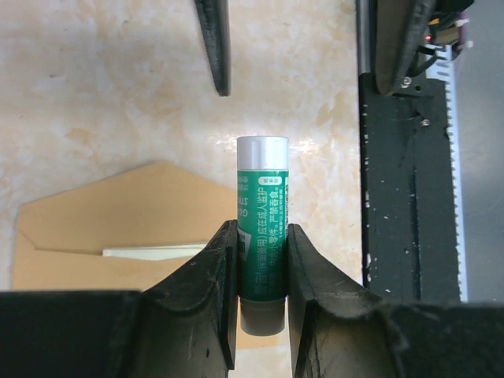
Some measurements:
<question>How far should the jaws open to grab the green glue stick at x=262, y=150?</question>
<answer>1.7 centimeters</answer>
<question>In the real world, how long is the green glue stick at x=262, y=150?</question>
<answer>7.3 centimeters</answer>
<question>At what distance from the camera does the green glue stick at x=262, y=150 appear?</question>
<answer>11.9 centimeters</answer>
